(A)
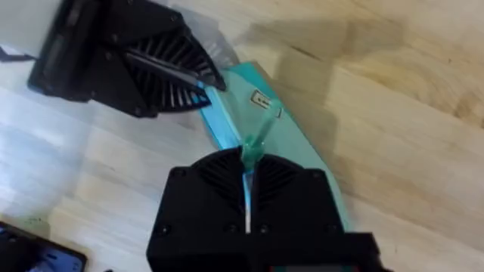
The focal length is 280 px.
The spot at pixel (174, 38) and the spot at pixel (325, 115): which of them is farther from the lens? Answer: spot at pixel (325, 115)
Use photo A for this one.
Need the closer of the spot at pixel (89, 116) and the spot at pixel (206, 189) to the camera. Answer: spot at pixel (206, 189)
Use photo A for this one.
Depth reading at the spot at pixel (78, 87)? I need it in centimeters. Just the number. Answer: 20.9
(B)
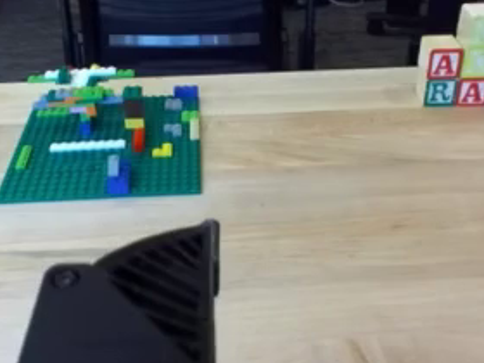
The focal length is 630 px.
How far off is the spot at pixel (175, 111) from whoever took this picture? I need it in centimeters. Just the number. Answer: 59.3
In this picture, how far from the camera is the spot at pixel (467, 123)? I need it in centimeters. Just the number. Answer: 57.6
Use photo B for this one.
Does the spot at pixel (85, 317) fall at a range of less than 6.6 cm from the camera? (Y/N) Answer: N
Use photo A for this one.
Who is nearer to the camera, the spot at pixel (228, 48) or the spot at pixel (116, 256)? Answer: spot at pixel (228, 48)
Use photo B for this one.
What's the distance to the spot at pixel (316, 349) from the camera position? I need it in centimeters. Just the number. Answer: 37.0
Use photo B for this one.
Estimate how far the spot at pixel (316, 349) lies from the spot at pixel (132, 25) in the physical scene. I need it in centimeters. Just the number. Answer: 125.0
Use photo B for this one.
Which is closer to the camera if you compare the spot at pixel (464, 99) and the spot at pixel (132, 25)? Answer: spot at pixel (464, 99)
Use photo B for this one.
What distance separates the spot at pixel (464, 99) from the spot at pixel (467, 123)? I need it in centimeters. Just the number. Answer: 3.5
